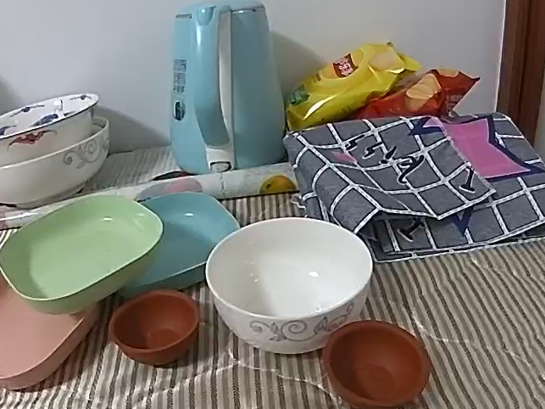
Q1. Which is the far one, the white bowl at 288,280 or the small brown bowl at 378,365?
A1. The white bowl.

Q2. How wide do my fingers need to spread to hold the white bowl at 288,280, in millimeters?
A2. About 116 millimeters.

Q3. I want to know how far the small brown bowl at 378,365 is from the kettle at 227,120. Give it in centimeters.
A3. About 33.6 centimeters.

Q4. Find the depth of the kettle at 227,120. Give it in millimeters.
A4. About 550 millimeters.

